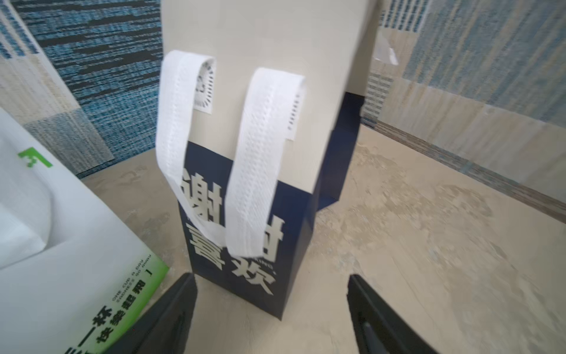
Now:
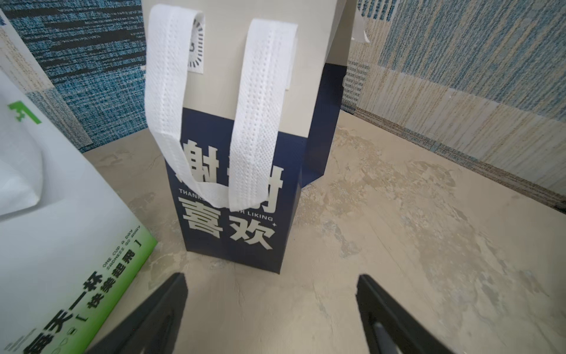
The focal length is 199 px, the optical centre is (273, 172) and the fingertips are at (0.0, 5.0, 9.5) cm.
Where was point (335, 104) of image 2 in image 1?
[353, 131]
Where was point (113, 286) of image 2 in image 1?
[123, 318]
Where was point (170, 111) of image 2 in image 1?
[175, 157]
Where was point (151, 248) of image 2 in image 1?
[163, 275]
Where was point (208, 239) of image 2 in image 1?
[212, 269]
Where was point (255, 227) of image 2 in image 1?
[255, 269]
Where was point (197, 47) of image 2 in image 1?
[207, 88]
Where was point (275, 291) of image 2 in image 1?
[288, 332]
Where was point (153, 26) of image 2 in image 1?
[164, 75]
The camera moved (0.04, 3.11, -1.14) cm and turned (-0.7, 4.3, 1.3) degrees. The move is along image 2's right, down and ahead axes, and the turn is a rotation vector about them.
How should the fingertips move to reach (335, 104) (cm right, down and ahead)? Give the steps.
In image 1: (353, 131)
Lens distortion: small, but non-square pixels can throw off triangulation
Estimated depth: about 24.8 cm
Right of the camera: about 7.8 cm
Down from the camera: about -7.9 cm
Offset = (right, down, depth) - fingertips = (7.8, -7.9, 24.8) - (0.0, 5.0, 9.5) = (7.8, -12.9, 15.3) cm
Between the fingers? no
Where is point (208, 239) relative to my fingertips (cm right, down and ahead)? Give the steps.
In image 1: (212, 269)
Lens distortion: small
Without the rotation = (212, 269) rotated by (0.7, -4.3, -1.3) degrees = (198, 270)
Disparity in y = 270 - 239 = 31 px
Pixels from centre = 270 - 172 = 98 px
Depth = (focal length * move down - pixels from centre * move ahead) / disparity = (199 * 3.11 - 98 * (-1.14)) / 31 = (618.89 - (-111.72)) / 31 = 730.61 / 31 = 23.6 cm
Right of the camera: about -7.7 cm
Down from the camera: about 7.6 cm
Offset = (right, down, depth) - fingertips = (-7.7, 7.6, 23.6) - (0.0, 5.0, 9.5) = (-7.7, 2.6, 14.1) cm
Between the fingers? no
